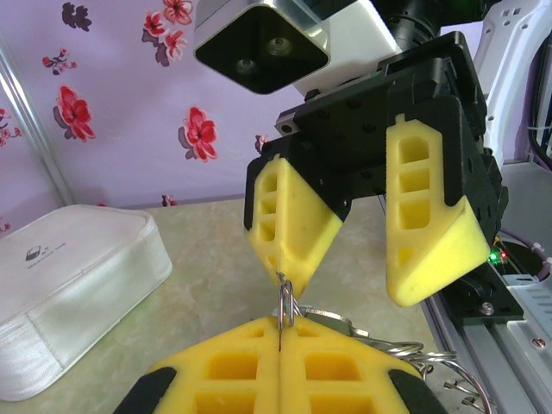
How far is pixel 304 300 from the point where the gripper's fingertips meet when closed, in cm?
33.9

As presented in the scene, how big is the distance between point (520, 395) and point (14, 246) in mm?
617

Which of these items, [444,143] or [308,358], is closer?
[308,358]

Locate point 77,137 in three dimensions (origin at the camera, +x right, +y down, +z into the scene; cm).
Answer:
(-44.2, -15.4, 74.7)

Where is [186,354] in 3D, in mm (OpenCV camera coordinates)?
(-18, 31, 69)

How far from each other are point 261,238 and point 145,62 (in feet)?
2.101

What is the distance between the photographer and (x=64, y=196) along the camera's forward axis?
0.794 meters

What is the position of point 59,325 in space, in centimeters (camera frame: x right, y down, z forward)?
(-23.6, 12.9, 36.5)

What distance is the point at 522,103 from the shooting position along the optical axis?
62.8 cm

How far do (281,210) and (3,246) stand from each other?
1.686ft

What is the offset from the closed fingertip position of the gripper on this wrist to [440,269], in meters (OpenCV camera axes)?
(0.053, -0.009, 0.016)

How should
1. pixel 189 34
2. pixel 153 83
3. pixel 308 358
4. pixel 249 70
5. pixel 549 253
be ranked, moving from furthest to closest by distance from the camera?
pixel 153 83 > pixel 189 34 > pixel 549 253 > pixel 249 70 > pixel 308 358

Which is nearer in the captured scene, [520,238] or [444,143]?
[444,143]

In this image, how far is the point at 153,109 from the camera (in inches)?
27.82

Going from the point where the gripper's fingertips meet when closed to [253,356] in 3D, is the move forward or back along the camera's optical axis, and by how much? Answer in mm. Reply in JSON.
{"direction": "back", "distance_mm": 25}

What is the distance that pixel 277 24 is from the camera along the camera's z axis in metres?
0.113

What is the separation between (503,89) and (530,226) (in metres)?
0.250

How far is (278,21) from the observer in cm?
11.2

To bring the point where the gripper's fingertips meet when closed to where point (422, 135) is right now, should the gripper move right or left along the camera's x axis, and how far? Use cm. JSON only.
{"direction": "right", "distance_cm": 4.9}

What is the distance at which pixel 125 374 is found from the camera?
0.363m

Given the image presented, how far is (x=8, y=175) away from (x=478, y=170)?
834 mm

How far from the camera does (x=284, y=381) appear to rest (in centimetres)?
6.1

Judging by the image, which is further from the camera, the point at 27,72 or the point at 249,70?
the point at 27,72

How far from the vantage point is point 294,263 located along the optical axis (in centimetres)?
15.2

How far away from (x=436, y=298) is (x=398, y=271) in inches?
12.67

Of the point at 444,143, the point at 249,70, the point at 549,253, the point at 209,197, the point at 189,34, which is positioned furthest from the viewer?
the point at 209,197

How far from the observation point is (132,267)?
44.5 cm
